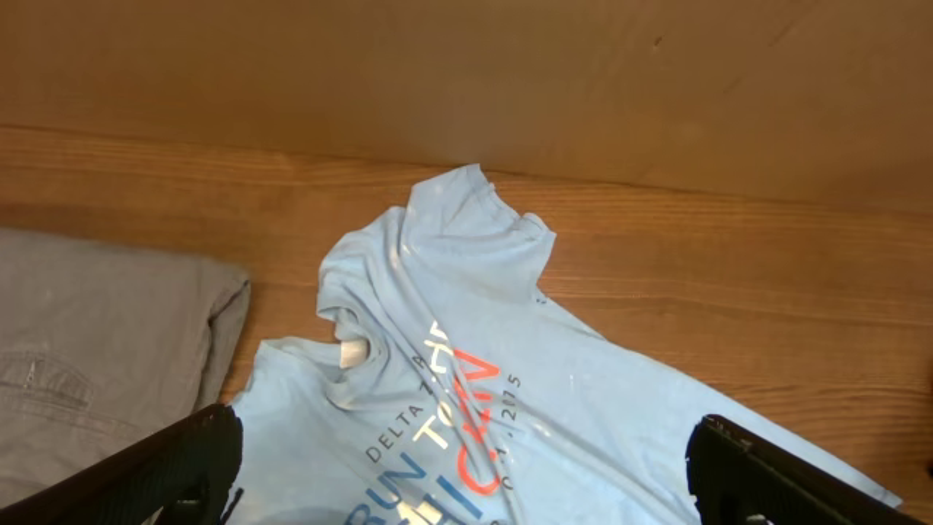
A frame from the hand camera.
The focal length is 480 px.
For the next grasp on the fabric at (121, 315), shift left or shift right?
left

